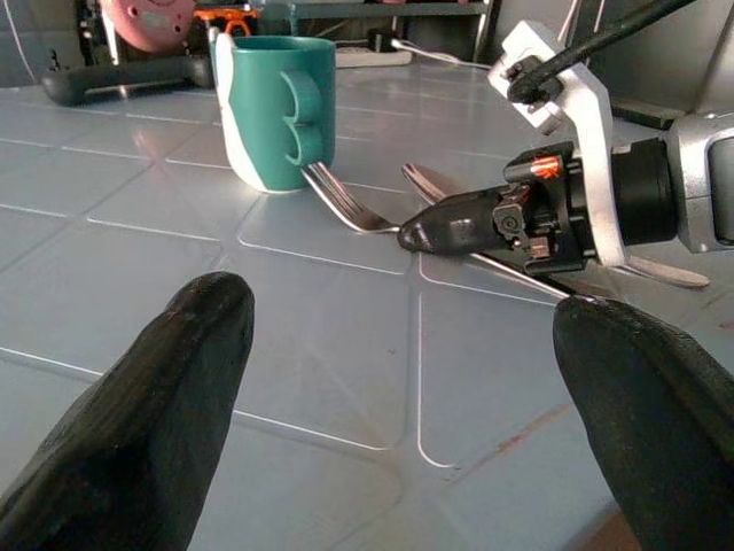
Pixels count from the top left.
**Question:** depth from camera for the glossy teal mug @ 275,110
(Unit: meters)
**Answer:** 0.289 meters.

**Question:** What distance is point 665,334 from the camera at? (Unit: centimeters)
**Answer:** 7.6 centimeters.

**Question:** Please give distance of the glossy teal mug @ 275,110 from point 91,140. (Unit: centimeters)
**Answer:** 23.4 centimeters.

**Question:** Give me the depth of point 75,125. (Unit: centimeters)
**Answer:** 45.6 centimeters.

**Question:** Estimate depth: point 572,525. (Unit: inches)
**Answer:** 5.4 inches.

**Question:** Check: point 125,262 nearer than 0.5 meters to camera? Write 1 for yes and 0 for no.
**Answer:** 1

